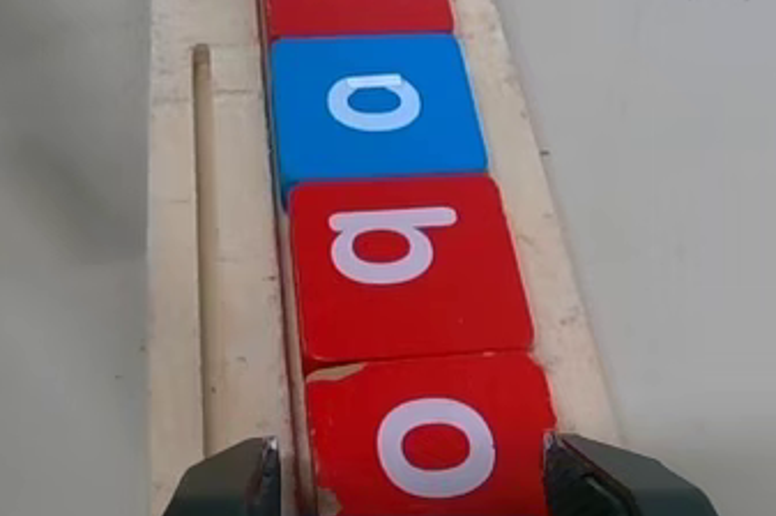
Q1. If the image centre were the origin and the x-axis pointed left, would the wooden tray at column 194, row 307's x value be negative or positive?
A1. positive

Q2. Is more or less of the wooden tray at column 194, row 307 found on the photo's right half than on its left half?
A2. less

